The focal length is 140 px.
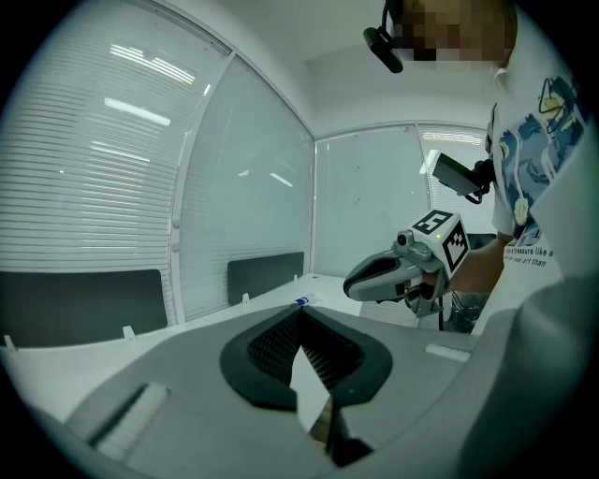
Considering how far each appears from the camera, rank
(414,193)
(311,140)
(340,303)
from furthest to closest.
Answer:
(311,140), (414,193), (340,303)

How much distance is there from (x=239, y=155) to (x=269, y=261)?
0.654 metres

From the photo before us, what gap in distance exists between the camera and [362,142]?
1.196 metres

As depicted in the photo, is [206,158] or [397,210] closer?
[206,158]

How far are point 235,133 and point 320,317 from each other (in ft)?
2.995

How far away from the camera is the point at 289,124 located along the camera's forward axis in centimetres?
105.9

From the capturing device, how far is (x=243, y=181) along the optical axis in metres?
0.727

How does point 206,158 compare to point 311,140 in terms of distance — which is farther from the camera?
point 311,140

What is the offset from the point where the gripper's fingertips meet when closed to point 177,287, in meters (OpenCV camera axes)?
(-0.488, 0.146, 0.327)

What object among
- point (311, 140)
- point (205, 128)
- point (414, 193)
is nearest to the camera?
point (205, 128)

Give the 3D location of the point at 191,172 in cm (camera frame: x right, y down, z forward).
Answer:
(-45.5, -27.3, 48.0)

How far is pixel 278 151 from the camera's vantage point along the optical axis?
0.958 meters

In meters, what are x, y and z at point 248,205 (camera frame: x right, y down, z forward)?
(-0.289, -0.182, 0.767)

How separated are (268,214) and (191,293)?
62.4 centimetres

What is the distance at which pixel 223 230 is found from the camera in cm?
63.8

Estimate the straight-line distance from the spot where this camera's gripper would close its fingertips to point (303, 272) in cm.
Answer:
125.1

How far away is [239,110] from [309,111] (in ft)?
3.514

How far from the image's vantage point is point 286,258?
106.1cm

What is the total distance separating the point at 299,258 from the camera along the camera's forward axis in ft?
4.044

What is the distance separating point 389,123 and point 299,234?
4.654 feet

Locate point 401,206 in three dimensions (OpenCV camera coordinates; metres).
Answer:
(0.889, -0.269, 1.053)

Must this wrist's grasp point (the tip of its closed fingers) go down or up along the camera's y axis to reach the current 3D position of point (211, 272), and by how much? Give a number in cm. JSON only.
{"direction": "down", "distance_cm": 11.3}

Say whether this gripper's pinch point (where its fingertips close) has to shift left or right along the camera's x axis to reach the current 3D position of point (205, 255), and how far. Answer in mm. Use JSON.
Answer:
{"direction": "left", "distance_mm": 428}

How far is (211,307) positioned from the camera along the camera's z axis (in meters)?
0.568

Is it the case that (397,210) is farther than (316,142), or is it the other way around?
(316,142)

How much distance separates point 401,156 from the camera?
102.6cm

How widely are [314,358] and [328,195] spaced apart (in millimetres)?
1433
